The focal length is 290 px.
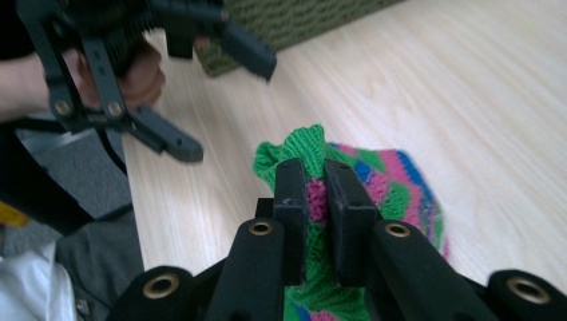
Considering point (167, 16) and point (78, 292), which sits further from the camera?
point (78, 292)

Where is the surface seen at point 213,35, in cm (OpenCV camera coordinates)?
(-4.6, -8.2, 19.0)

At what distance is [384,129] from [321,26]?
0.14 meters

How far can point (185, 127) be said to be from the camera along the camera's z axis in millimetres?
290

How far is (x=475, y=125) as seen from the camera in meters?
0.24

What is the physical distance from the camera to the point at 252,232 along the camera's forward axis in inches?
2.67

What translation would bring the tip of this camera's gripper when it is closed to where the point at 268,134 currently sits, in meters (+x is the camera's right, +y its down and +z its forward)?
(-0.023, -0.031, 0.158)

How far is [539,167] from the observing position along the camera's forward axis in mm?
217

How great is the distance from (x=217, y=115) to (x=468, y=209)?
0.23 meters

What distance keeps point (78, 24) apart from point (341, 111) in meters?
0.20

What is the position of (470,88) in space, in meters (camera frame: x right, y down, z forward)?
(0.168, -0.064, 0.259)

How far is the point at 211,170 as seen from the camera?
260 mm

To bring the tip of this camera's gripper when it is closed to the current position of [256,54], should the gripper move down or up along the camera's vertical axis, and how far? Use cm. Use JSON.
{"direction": "up", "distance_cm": 7.6}

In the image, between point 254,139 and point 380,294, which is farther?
point 254,139

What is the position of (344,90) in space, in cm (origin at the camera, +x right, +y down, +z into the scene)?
(5.9, -6.8, 28.1)

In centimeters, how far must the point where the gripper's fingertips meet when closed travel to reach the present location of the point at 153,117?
8.9

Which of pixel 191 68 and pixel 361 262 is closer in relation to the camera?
pixel 361 262

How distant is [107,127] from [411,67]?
0.26m

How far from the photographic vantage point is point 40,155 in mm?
1148

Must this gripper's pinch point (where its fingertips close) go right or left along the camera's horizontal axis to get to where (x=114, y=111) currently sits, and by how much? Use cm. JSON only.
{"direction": "left", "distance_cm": 9.4}

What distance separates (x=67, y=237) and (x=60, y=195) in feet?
0.35

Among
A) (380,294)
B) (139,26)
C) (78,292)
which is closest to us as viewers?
(380,294)

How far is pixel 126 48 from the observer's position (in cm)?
17.7

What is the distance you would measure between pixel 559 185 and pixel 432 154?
3.38 inches

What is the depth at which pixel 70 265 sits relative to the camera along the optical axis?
331mm

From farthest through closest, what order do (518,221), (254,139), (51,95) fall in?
(254,139), (518,221), (51,95)

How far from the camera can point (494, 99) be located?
0.25 meters
